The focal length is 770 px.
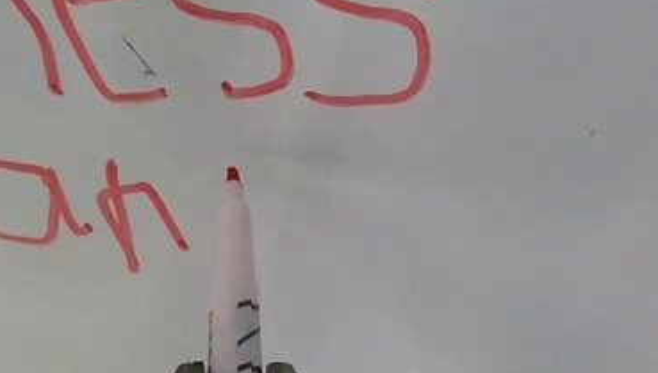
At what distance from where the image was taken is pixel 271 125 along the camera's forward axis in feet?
0.60

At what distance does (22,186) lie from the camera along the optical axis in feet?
0.64

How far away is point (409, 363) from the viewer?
0.25 metres

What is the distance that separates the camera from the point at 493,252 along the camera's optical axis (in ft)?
0.70

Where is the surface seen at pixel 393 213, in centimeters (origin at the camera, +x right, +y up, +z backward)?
(1.6, -0.7, -20.1)

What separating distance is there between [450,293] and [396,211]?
0.123 feet

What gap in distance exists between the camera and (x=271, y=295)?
0.734 ft

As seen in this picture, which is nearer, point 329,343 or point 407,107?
point 407,107

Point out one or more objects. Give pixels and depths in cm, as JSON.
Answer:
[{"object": "red-tipped marker", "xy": [230, 284], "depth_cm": 15.2}]

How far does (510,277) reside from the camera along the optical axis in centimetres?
21.9

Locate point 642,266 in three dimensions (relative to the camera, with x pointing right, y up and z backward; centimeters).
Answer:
(8.5, -2.2, -21.6)

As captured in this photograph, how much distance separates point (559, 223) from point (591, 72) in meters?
0.05

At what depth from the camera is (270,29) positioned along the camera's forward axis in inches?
6.51

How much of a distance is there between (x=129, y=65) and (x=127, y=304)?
86 mm

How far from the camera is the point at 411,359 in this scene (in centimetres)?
24.6

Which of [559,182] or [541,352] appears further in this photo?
[541,352]

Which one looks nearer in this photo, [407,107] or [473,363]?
[407,107]
